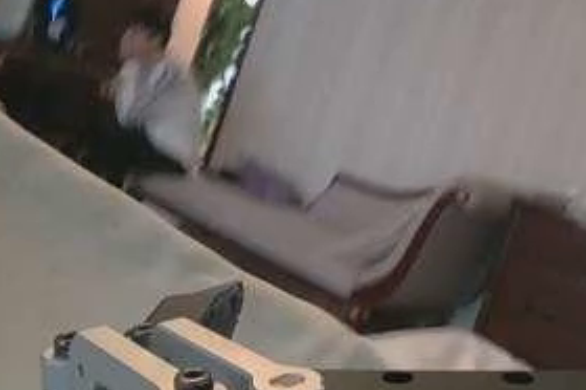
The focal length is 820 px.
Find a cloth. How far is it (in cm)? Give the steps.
Location: (160, 103)
Endpoints: (118, 112), (199, 112)
Size in the image = 199 - 118 = 81 px
Real size ≈ 38.0 cm
Distance = focal length · real size / size in the image = 820 · 38.0 / 81 = 384.7 cm
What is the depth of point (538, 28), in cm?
390.6
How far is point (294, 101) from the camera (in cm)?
461.9
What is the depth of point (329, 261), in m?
3.37
